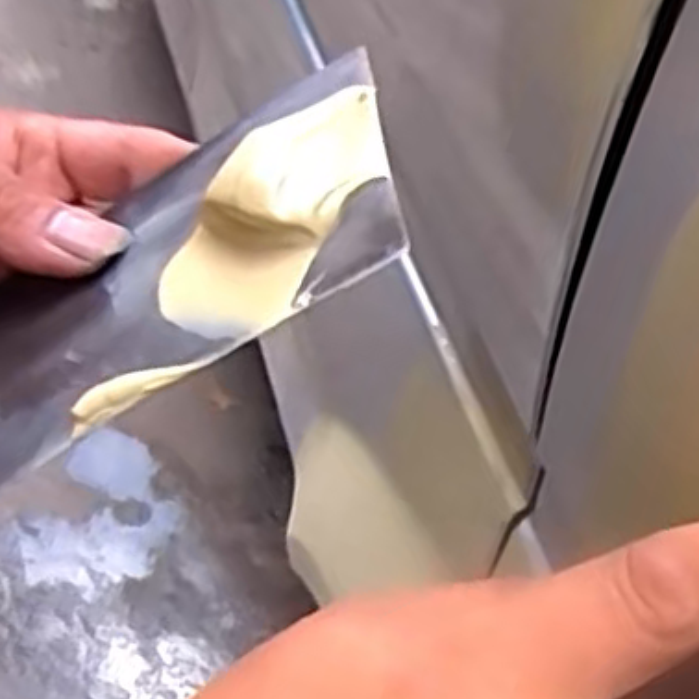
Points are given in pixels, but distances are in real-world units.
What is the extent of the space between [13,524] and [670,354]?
4.162 ft

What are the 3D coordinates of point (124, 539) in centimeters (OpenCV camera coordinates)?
(-28.6, 24.1, 143.5)

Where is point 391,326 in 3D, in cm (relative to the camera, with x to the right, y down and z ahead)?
(2.8, -1.5, 76.3)

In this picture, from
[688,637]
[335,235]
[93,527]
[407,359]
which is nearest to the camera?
[688,637]

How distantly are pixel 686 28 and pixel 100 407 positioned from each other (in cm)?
15.4

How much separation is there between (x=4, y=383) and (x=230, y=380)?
1312 millimetres

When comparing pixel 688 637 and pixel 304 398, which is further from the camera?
pixel 304 398

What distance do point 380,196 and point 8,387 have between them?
10.7 centimetres

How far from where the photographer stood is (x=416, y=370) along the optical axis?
2.499 feet

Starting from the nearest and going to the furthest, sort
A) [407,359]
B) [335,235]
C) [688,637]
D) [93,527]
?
[688,637]
[335,235]
[407,359]
[93,527]

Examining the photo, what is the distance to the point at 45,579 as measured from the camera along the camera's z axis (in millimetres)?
1392

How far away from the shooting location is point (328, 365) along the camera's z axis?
77.8cm

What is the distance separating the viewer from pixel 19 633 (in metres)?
1.342

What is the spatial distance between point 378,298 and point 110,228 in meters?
0.465

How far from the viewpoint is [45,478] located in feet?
4.842

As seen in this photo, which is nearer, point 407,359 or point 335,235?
point 335,235

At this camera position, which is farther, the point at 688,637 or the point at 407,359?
the point at 407,359

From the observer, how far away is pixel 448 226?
1.400 feet

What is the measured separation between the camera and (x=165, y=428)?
5.211 ft

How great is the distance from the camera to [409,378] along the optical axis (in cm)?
76.3

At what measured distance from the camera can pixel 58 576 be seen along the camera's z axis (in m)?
1.394

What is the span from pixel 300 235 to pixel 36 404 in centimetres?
7.8

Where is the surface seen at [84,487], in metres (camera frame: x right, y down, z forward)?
(-0.346, 0.179, 1.476)
